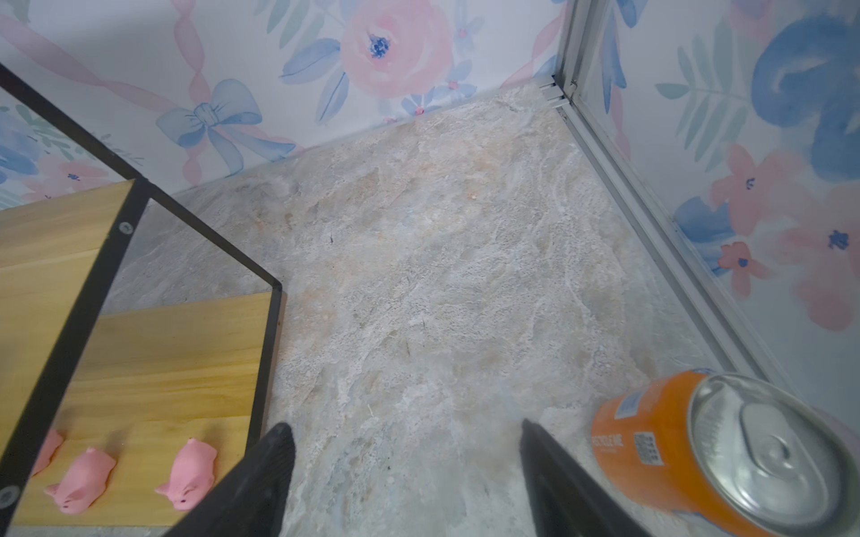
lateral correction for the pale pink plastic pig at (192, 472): Left.
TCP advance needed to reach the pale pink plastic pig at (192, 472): 9.0 centimeters.
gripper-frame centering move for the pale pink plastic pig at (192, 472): Left by 17.5 centimeters / down by 16.5 centimeters.
